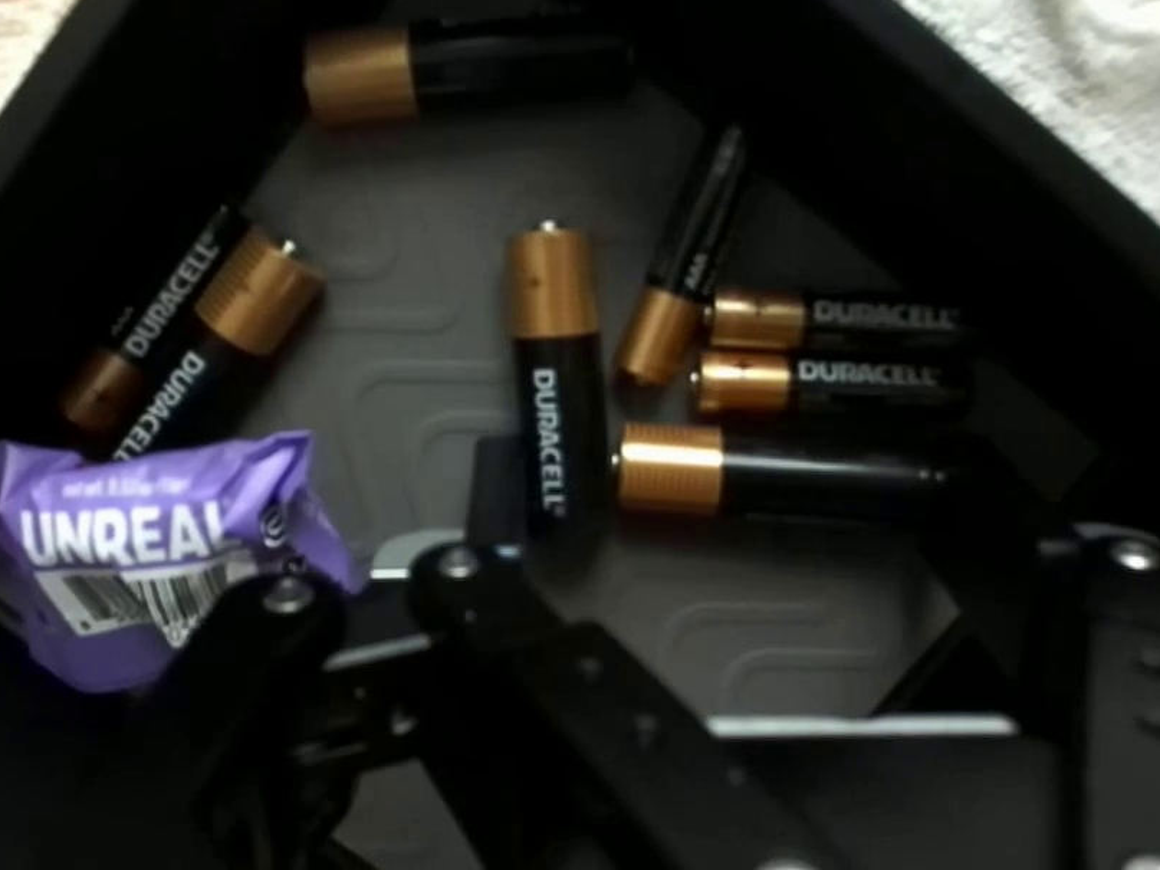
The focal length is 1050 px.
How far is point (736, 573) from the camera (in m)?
0.178
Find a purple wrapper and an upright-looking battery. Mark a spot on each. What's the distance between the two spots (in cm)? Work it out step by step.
Purple wrapper: pixel (128, 537), depth ≈ 14.0 cm
Upright-looking battery: pixel (551, 253), depth ≈ 15.7 cm
Difference in the image plane ≈ 6.9 cm
Depth difference = 15.7 - 14.0 = 1.7 cm
Distance = sqrt(difference in the image plane^2 + depth difference^2) = sqrt(6.9^2 + 1.7^2) = 7.1 cm
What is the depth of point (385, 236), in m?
0.170
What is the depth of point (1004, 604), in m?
0.139
